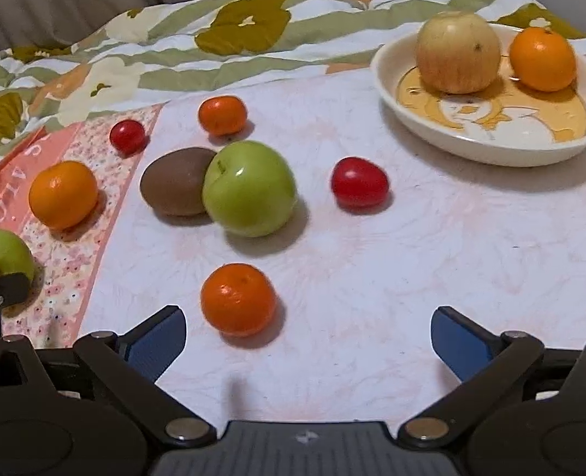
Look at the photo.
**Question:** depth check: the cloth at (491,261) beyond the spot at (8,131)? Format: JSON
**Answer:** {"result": false}

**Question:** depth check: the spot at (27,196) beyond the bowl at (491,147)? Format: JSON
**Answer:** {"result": true}

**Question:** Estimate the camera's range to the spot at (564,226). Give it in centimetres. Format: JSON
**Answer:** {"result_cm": 20}

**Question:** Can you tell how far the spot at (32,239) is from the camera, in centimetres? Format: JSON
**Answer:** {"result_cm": 29}

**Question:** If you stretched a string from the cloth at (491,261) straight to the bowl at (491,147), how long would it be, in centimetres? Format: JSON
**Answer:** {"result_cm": 7}

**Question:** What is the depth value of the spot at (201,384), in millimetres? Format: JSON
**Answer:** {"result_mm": 191}

